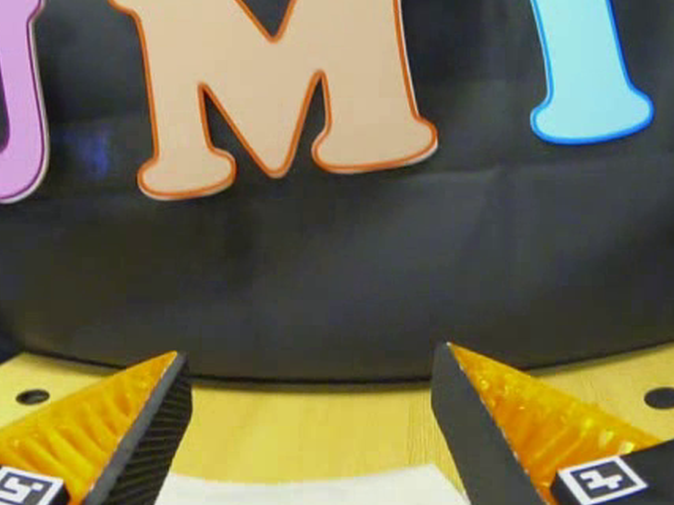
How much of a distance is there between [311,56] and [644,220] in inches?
15.69

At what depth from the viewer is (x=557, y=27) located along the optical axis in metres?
0.410

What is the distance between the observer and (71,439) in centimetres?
10.0

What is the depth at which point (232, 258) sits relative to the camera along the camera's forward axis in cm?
53.4

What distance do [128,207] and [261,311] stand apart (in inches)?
7.66

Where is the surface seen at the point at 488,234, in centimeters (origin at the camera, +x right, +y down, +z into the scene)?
(15.0, -1.6, 48.7)

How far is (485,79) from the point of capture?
0.436 m

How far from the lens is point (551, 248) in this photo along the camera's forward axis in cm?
48.8

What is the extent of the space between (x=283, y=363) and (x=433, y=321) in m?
0.184

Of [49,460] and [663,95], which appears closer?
[49,460]

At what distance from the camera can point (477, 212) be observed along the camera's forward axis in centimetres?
48.1

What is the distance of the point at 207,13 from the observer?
0.413 meters

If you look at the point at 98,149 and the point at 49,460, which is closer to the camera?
the point at 49,460

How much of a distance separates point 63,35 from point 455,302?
20.90 inches

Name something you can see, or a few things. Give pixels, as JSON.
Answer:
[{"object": "desk", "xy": [303, 433]}]

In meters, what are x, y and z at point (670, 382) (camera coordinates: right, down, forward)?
(0.394, 0.201, 0.498)

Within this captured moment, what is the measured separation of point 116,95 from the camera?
0.463 m
